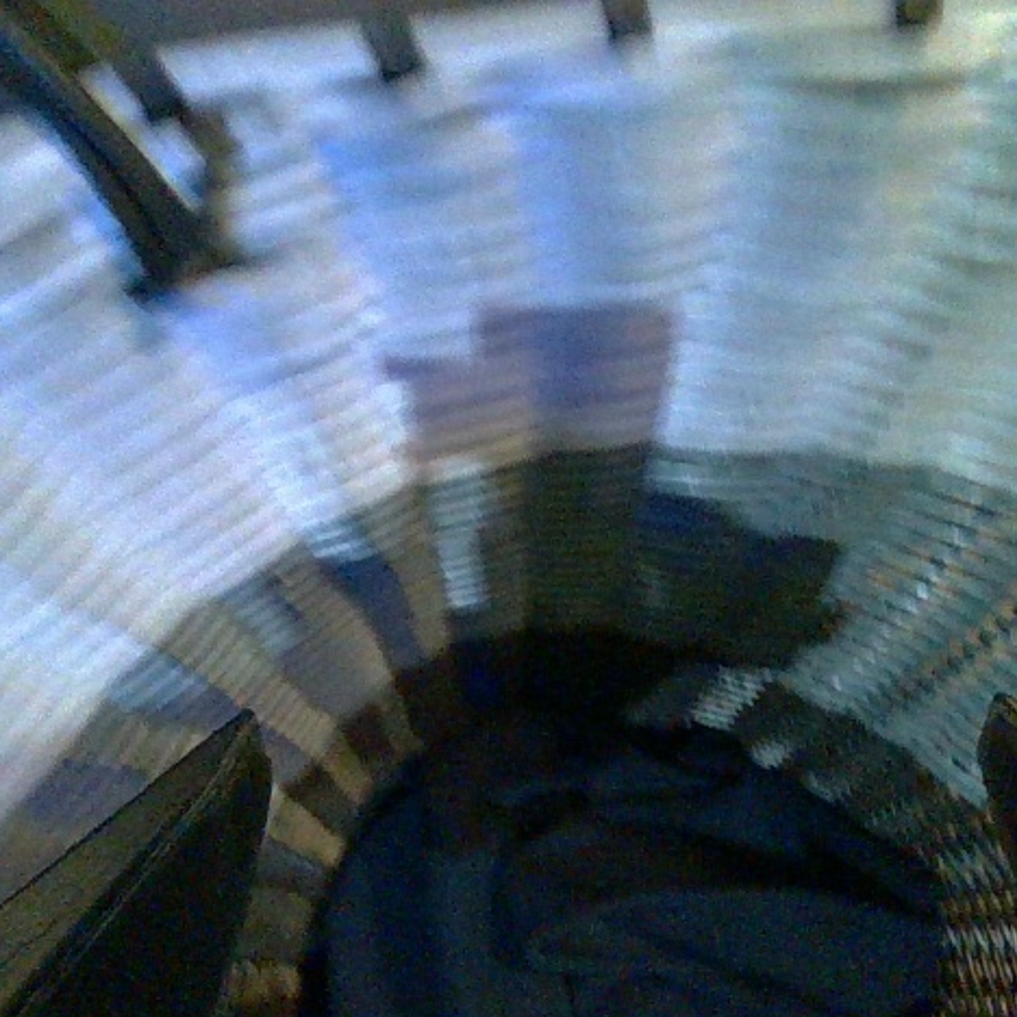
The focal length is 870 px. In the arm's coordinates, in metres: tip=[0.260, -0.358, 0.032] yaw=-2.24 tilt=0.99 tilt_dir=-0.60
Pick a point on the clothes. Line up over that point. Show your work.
Clothes: pixel (637, 913)
Where the gripper would land: (610, 888)
Gap right in the picture ≈ 0.010 m
Gap up in the picture ≈ -0.009 m
Picture right, in the arm's axes = (cos(yaw), sin(yaw)) = (cos(-2.24), sin(-2.24)) = (-0.620, -0.784)
Picture up, in the arm's axes = (-sin(yaw), cos(yaw)) = (0.784, -0.620)
Move = gap right × picture right + gap up × picture up = 0.010 × (-0.620, -0.784) + (-0.009) × (0.784, -0.620) = (-0.013, -0.002) m
New position = tip + move = (0.260, -0.358) + (-0.013, -0.002) = (0.247, -0.360) m
Distance to move = √((-0.013)² + (-0.002)²) = 0.013 m
Lined up before the move (within 0.02 m)? 0.013 < 0.02, so yes
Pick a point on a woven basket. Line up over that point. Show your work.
Woven basket: pixel (881, 437)
Where the gripper would land: (610, 888)
Gap right in the picture ≈ 0.083 m
Gap up in the picture ≈ 0.116 m
Picture right, in the arm's axes = (cos(yaw), sin(yaw)) = (cos(-2.24), sin(-2.24)) = (-0.620, -0.784)
Picture up, in the arm's axes = (-sin(yaw), cos(yaw)) = (0.784, -0.620)
Move = gap right × picture right + gap up × picture up = 0.083 × (-0.620, -0.784) + 0.116 × (0.784, -0.620) = (0.039, -0.137) m
New position = tip + move = (0.260, -0.358) + (0.039, -0.137) = (0.299, -0.495) m
Distance to move = √(0.039² + (-0.137)²) = 0.142 m
Lined up before the move (within 0.02 m)? 0.142 ≥ 0.02, so no
